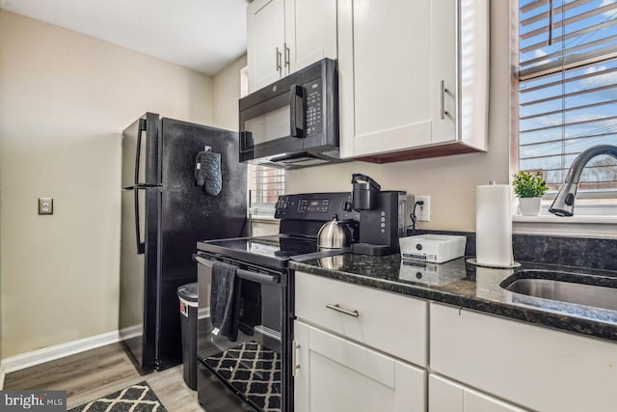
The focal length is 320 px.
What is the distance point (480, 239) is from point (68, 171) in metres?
2.82

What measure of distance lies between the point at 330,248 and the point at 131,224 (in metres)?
1.67

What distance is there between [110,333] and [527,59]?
10.9 feet

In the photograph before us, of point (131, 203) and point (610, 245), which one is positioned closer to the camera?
point (610, 245)

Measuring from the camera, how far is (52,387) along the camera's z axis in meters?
2.00

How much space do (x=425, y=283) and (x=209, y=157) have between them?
6.11 feet

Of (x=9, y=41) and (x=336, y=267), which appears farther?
(x=9, y=41)

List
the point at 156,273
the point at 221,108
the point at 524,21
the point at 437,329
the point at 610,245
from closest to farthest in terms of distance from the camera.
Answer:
the point at 437,329 → the point at 610,245 → the point at 524,21 → the point at 156,273 → the point at 221,108

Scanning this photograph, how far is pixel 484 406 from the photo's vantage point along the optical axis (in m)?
0.73

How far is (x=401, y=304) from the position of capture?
2.91ft

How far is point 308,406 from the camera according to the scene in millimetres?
1165

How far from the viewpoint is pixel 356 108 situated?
1427 millimetres

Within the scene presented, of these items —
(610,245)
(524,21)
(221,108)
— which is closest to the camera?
(610,245)

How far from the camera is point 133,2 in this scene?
212 cm

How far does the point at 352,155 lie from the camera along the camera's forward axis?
4.81ft

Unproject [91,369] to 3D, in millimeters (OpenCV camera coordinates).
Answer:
(-1515, 1135, 2219)

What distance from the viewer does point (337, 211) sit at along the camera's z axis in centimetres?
172

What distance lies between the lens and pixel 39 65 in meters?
2.34

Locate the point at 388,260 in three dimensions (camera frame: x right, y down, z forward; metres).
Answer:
(0.32, 0.21, 1.26)

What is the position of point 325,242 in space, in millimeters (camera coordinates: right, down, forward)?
(81, 176, 1532)

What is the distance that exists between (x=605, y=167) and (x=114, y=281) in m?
3.20

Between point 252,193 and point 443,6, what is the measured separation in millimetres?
2087
